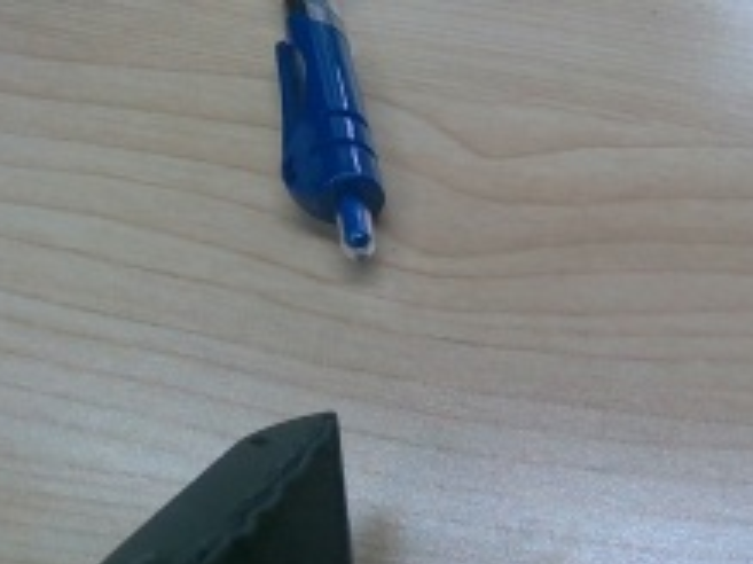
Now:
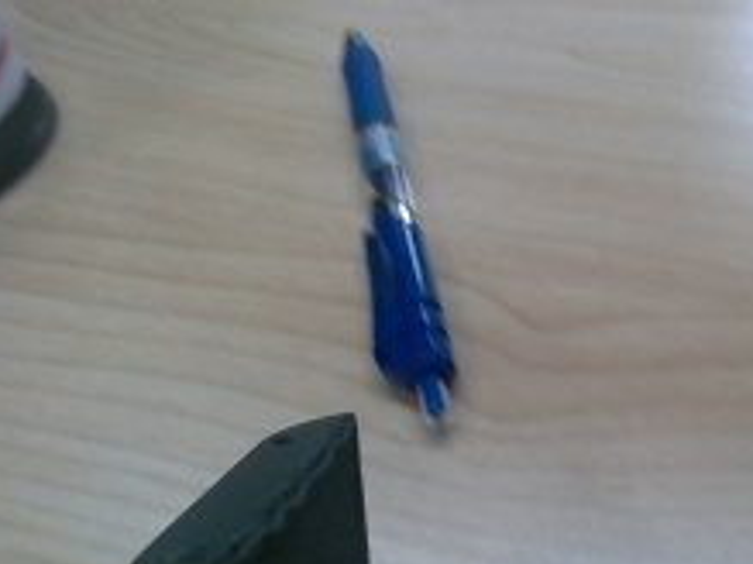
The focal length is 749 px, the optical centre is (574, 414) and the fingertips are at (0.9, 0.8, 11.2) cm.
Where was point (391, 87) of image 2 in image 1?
out of view
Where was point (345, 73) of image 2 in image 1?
out of view
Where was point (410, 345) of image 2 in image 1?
[329, 163]
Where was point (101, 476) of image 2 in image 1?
out of view
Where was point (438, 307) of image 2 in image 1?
[364, 124]
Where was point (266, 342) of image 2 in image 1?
[158, 167]
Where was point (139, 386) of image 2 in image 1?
out of view
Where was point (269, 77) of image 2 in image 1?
out of view
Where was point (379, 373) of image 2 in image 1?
[293, 201]
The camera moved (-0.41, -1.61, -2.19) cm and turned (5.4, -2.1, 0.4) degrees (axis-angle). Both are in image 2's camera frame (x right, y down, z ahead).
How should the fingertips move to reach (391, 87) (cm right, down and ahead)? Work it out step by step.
Match in image 1: out of view, so can't triangulate
Depth by eye ~ 22.2 cm
Right of the camera = (x - centre x) * depth / focal length = (391 - 574) * 22.2 / 749 = -5.4 cm
Down from the camera = (y - centre y) * depth / focal length = (87 - 414) * 22.2 / 749 = -9.7 cm
Offset = (right, down, depth) - fingertips = (-5.4, -9.7, 22.2) - (0.9, 0.8, 11.2) = (-6.3, -10.5, 11.0) cm
Would closing now pinch that exact spot? no
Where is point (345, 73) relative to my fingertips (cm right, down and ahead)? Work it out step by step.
Match in image 1: out of view, so can't triangulate
Depth by eye ~ 21.3 cm
Right of the camera = (x - centre x) * depth / focal length = (345 - 574) * 21.3 / 749 = -6.5 cm
Down from the camera = (y - centre y) * depth / focal length = (73 - 414) * 21.3 / 749 = -9.7 cm
Offset = (right, down, depth) - fingertips = (-6.5, -9.7, 21.3) - (0.9, 0.8, 11.2) = (-7.4, -10.5, 10.1) cm
Would closing now pinch that exact spot? no
